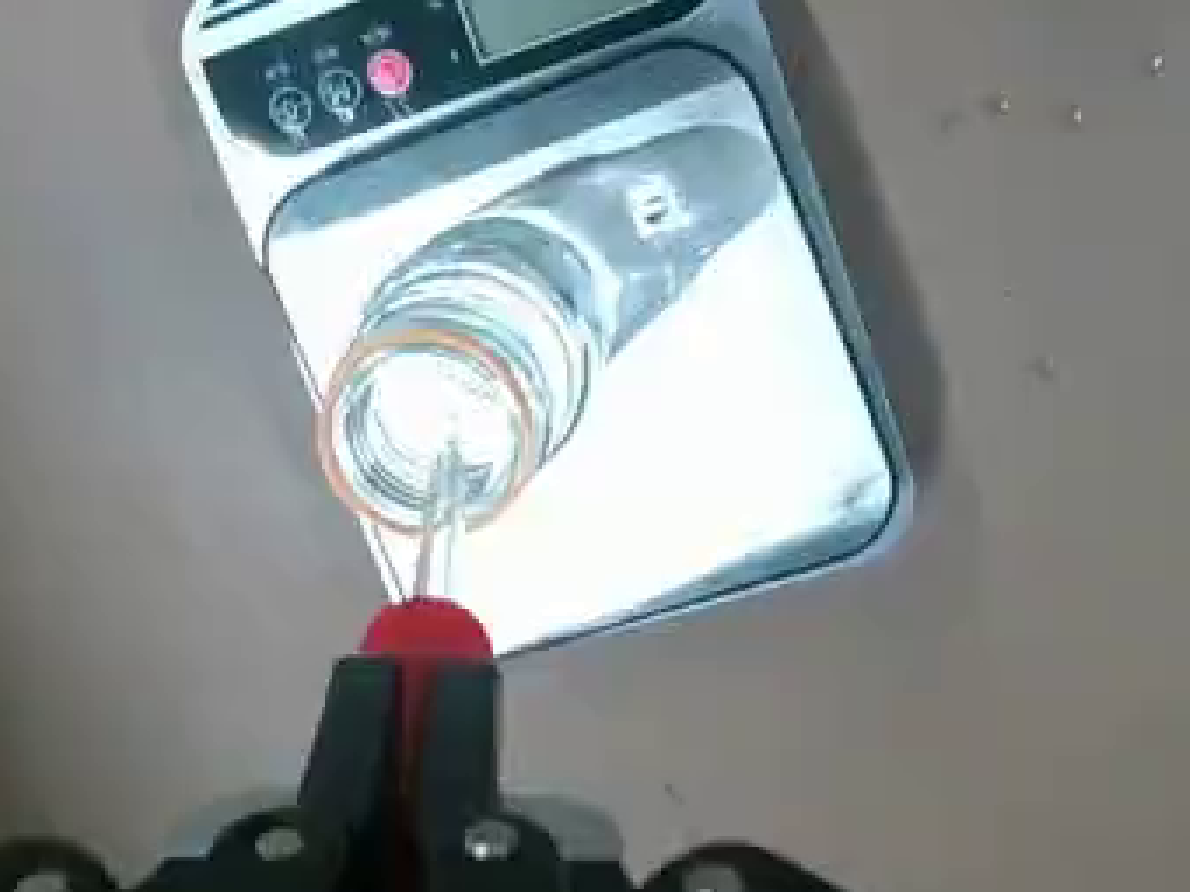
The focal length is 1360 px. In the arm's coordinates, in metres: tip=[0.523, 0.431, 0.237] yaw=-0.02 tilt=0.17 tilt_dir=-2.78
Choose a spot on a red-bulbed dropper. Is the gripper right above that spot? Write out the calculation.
Red-bulbed dropper: pixel (425, 631)
Where the gripper would land: (546, 426)
Gap right in the image ≈ 0.000 m
Gap up in the image ≈ 0.008 m (measured parallel to the ground, though from here the point appears below the landing spot)
Image right, in the arm's axes = (cos(yaw), sin(yaw)) = (cos(-0.02), sin(-0.02)) = (1.000, -0.020)
Image up, in the arm's axes = (-sin(yaw), cos(yaw)) = (0.020, 1.000)
Move = gap right * image right + gap up * image up = 0.000 * (1.000, -0.020) + 0.008 * (0.020, 1.000) = (0.000, 0.008) m
Goal = tip + move = (0.523, 0.431) + (0.000, 0.008) = (0.523, 0.439) m
Distance to move = sqrt(0.000^2 + 0.008^2) = 0.008 m
Lined up (within 0.02 m)? 0.008 < 0.02, so yes
